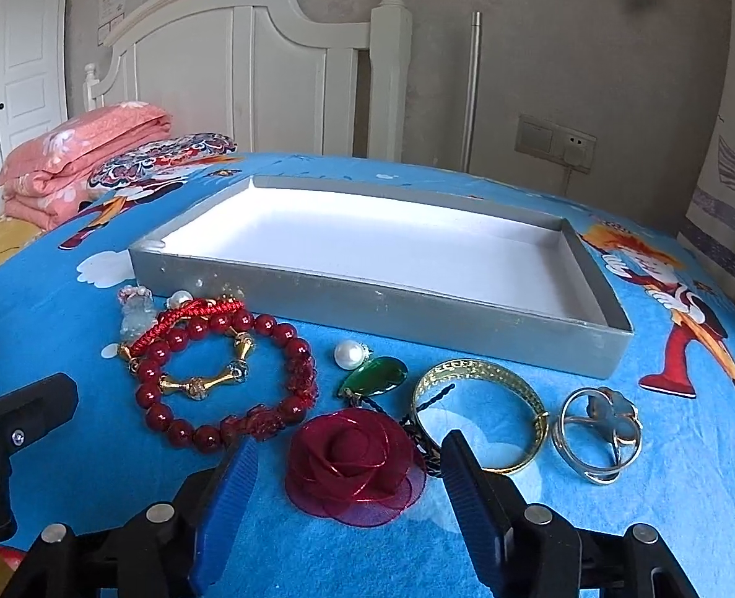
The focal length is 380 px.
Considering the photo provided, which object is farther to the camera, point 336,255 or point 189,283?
point 336,255

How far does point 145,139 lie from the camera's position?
105.5 centimetres

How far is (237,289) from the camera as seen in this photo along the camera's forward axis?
202 mm

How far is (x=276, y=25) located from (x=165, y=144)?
436 mm

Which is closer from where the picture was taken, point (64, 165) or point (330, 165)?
point (330, 165)

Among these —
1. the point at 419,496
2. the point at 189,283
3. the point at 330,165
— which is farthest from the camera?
the point at 330,165

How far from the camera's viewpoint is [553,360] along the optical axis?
0.18 meters

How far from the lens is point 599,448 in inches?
5.54

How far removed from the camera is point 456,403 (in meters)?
0.16

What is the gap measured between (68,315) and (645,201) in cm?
98.1

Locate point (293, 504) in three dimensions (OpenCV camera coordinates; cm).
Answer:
(-2.5, 7.0, 11.6)

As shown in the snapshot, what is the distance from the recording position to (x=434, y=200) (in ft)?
1.07

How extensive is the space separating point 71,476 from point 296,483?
99mm

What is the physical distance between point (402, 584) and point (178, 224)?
26.3cm

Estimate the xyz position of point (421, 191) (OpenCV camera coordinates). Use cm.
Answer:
(4.8, -9.5, 32.6)

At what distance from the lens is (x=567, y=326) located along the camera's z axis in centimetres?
16.6

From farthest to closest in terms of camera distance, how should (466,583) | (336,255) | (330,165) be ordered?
(330,165), (336,255), (466,583)

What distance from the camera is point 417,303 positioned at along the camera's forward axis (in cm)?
18.0

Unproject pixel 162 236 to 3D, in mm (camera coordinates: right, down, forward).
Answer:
(-142, -47, 238)

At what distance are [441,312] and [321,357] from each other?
0.06 meters

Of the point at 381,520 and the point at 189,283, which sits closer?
the point at 381,520

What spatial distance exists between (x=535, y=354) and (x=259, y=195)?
0.914 ft

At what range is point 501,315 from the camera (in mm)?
172
